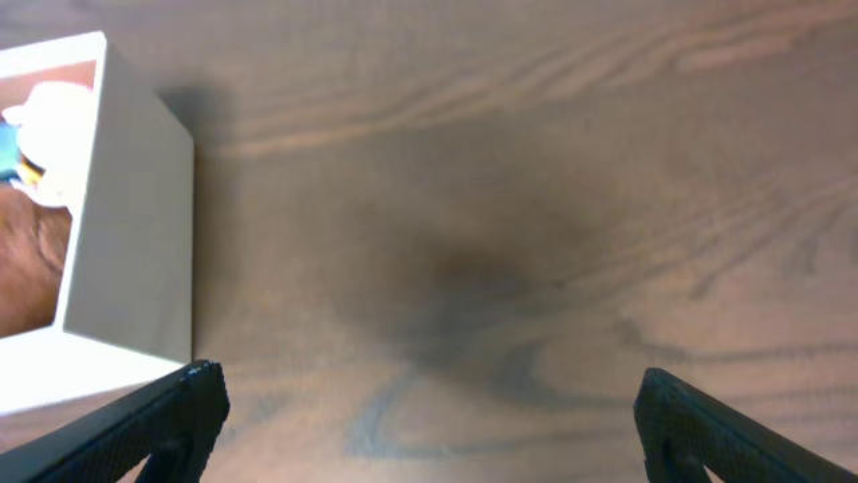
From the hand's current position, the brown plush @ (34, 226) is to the left.
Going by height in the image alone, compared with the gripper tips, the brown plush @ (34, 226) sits higher.
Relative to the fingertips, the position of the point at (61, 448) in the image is lower.
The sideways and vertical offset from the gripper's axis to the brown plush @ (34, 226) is 21.7 cm left and 2.1 cm down.
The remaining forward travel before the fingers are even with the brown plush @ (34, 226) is 14.6 cm.
